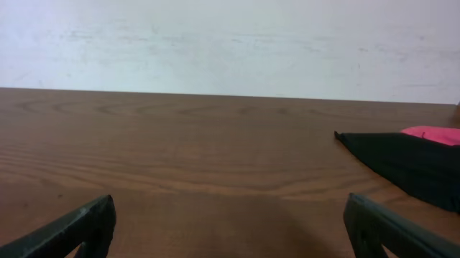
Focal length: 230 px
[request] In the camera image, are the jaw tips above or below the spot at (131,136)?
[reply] The jaw tips appear below the spot at (131,136) in the camera image.
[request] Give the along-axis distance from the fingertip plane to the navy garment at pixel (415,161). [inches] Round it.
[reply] The navy garment at pixel (415,161) is 10 in ahead.
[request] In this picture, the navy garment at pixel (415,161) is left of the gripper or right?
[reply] From what I can see, right.
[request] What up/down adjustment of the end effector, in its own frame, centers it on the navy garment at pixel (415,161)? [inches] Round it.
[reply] In the gripper frame, the vertical correction needed to align with the navy garment at pixel (415,161) is 5 in down.
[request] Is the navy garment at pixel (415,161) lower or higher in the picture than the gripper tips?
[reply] In the picture, the navy garment at pixel (415,161) appears higher than the gripper tips.
